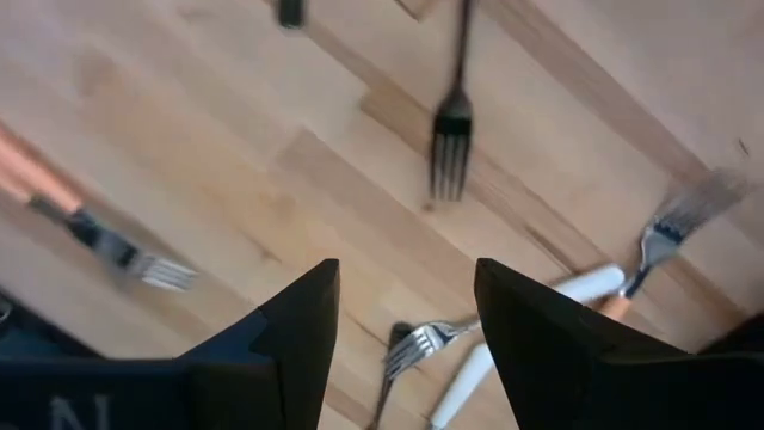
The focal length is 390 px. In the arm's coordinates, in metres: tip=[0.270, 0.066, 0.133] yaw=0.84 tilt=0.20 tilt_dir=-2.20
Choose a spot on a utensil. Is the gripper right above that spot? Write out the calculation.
Utensil: pixel (451, 127)
Where the gripper would land: (442, 160)
Error right in the image ≈ 0.004 m
Error up in the image ≈ 0.020 m
Image right, in the arm's axes = (cos(yaw), sin(yaw)) = (cos(0.84), sin(0.84)) = (0.667, 0.745)
Image up, in the arm's axes = (-sin(yaw), cos(yaw)) = (-0.745, 0.667)
Move = error right × image right + error up × image up = 0.004 × (0.667, 0.745) + 0.020 × (-0.745, 0.667) = (-0.012, 0.016) m
Target = tip + move = (0.270, 0.066) + (-0.012, 0.016) = (0.258, 0.082) m
Distance to move = √((-0.012)² + 0.016²) = 0.02000 m
Lined up (within 0.02 m)? 0.02000 ≥ 0.02, so no
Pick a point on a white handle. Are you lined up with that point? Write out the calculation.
White handle: pixel (598, 282)
Where the gripper would land: (442, 160)
Error right in the image ≈ 0.102 m
Error up in the image ≈ -0.075 m
Image right, in the arm's axes = (cos(yaw), sin(yaw)) = (cos(0.84), sin(0.84)) = (0.667, 0.745)
Image up, in the arm's axes = (-sin(yaw), cos(yaw)) = (-0.745, 0.667)
Move = error right × image right + error up × image up = 0.102 × (0.667, 0.745) + (-0.075) × (-0.745, 0.667) = (0.124, 0.026) m
Target = tip + move = (0.270, 0.066) + (0.124, 0.026) = (0.394, 0.092) m
Distance to move = √(0.124² + 0.026²) = 0.127 m
Lined up (within 0.02 m)? 0.127 ≥ 0.02, so no
